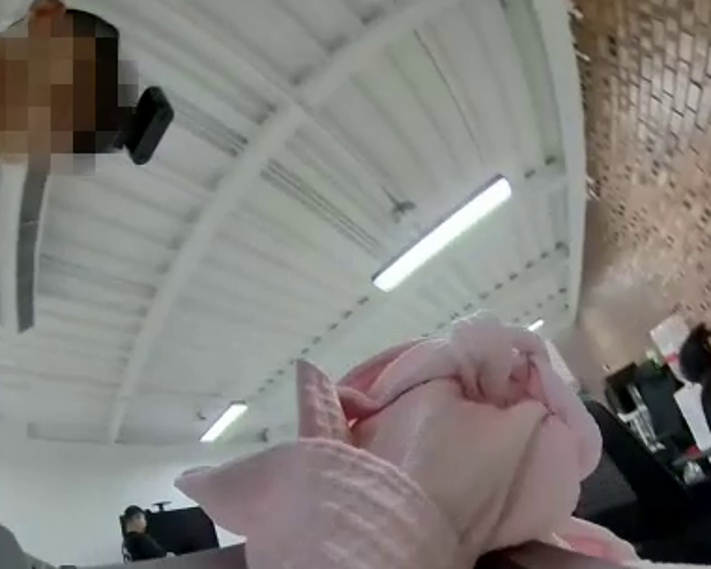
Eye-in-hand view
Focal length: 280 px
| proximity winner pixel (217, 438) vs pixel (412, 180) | Pixel (412, 180). |
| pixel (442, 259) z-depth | 2.8 m. |
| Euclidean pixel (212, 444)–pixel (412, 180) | 4.7 m. |
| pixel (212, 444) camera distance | 3.9 m. |
